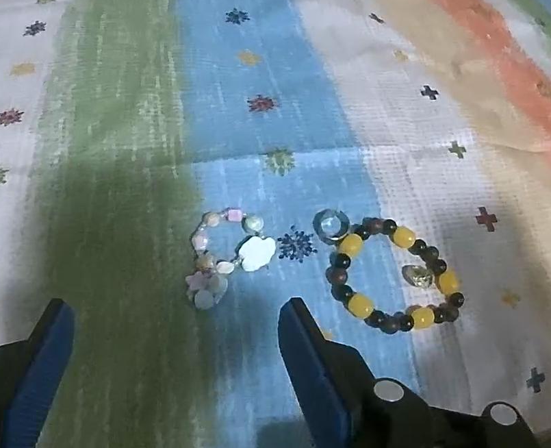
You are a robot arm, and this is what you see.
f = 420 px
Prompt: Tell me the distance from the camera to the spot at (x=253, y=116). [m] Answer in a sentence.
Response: The spot at (x=253, y=116) is at a depth of 0.288 m.

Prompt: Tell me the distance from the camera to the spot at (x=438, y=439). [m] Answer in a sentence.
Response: The spot at (x=438, y=439) is at a depth of 0.075 m.

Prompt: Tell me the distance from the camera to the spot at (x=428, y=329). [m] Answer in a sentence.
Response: The spot at (x=428, y=329) is at a depth of 0.229 m.

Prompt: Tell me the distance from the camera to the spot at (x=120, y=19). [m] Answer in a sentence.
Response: The spot at (x=120, y=19) is at a depth of 0.327 m.

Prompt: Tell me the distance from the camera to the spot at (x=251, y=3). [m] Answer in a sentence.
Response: The spot at (x=251, y=3) is at a depth of 0.365 m.

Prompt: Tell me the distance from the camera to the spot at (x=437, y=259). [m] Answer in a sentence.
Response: The spot at (x=437, y=259) is at a depth of 0.252 m.

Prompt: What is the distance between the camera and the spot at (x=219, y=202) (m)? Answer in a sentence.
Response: The estimated depth of the spot at (x=219, y=202) from the camera is 0.249 m.

